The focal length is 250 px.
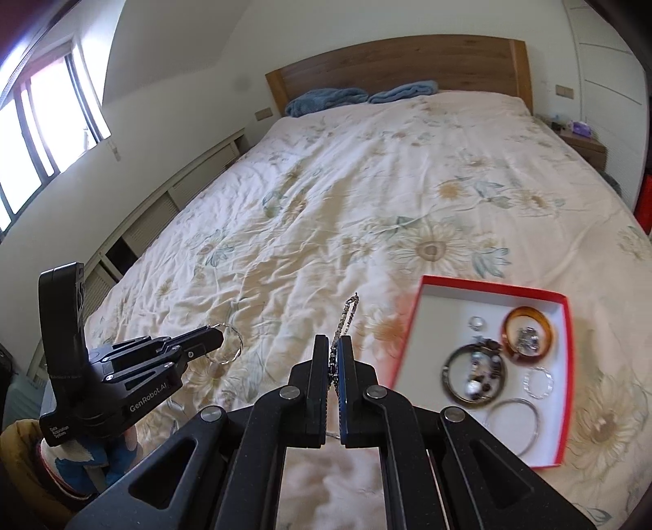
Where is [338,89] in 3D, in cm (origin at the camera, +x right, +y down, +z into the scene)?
(3.9, -116.9, 124.5)

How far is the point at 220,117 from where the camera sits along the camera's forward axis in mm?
1624

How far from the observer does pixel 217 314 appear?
0.402 metres

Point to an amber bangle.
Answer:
(527, 334)

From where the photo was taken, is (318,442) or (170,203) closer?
(318,442)

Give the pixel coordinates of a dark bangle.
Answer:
(474, 373)

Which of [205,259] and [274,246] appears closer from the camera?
[274,246]

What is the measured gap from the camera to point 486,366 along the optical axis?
22.8 centimetres

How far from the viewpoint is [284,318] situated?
382mm

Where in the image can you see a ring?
[476, 323]

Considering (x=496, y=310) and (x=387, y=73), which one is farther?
(x=387, y=73)

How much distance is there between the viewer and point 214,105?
1.535 meters

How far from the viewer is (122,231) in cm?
109.4

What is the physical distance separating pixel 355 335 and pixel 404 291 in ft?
0.297

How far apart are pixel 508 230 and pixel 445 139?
1.710 ft

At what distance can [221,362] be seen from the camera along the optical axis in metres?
0.349

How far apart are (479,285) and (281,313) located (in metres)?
0.291

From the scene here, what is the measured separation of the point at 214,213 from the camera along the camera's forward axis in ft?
2.594

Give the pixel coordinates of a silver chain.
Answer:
[346, 316]

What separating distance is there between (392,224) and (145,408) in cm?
44.4

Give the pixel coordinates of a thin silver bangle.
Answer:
(513, 420)

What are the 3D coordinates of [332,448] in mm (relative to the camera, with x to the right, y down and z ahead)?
(0, 186, 229)
